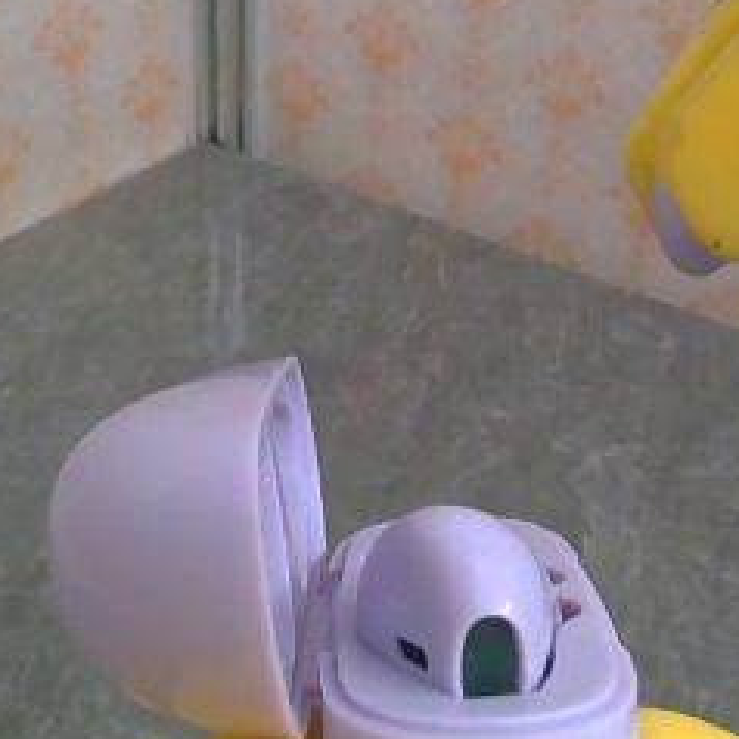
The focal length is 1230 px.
If the image were flipped only top to bottom, which side of the lilac earbud near column 457, row 610 would the domed lid be on, left or right?
1) right
2) left
-> 2
Drawing a vertical divider line midway between the lilac earbud near column 457, row 610 and the domed lid, which side of it is the lilac earbud near column 457, row 610 on, right or left?
1) left
2) right
-> 2
